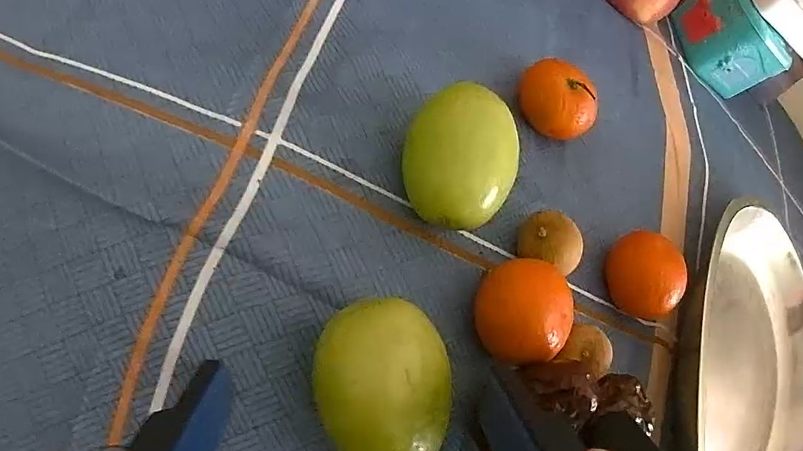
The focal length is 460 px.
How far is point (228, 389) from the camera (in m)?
0.111
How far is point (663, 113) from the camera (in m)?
0.223
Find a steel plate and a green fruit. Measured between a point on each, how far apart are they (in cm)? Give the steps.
Steel plate: at (733, 378), depth ≈ 20.5 cm
Green fruit: at (382, 368), depth ≈ 10.9 cm
Gap across the image ≈ 24.2 cm
Depth gap = 20.5 − 10.9 = 9.6 cm
Distance = √(gap across the image² + depth gap²) = √(24.2² + 9.6²) = 26.0 cm
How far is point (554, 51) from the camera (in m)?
0.206
